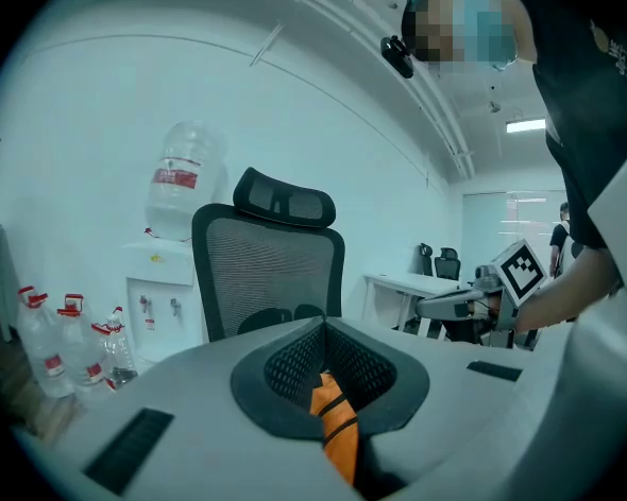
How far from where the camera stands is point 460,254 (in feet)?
7.990

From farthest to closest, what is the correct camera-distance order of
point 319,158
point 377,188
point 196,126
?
point 377,188
point 319,158
point 196,126

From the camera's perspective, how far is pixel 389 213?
1.465m

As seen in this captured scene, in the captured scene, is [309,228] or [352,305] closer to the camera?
[309,228]

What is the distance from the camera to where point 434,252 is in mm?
2153

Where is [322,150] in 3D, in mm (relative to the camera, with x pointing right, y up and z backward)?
(58, 711, -1014)

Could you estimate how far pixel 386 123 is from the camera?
138.5 cm

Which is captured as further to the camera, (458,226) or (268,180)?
(458,226)

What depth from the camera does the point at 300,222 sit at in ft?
1.808

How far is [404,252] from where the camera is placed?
1.662 metres

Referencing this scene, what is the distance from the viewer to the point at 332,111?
1.020m

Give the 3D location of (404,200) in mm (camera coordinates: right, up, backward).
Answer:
(1032, 569, -1610)

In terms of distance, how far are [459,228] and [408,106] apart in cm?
244.7

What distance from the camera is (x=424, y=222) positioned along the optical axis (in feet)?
6.318

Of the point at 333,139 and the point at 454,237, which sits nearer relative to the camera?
the point at 333,139

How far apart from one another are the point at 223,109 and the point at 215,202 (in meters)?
0.550

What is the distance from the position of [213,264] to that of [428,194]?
8.883ft

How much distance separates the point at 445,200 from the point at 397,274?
2.310m

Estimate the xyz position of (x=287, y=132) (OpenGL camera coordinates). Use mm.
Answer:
(-175, 751, -868)

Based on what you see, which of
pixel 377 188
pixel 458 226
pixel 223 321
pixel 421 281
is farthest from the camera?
pixel 458 226

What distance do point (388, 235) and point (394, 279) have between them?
521 mm

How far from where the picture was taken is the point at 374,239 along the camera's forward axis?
1.366m

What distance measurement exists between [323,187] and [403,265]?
1.294 meters
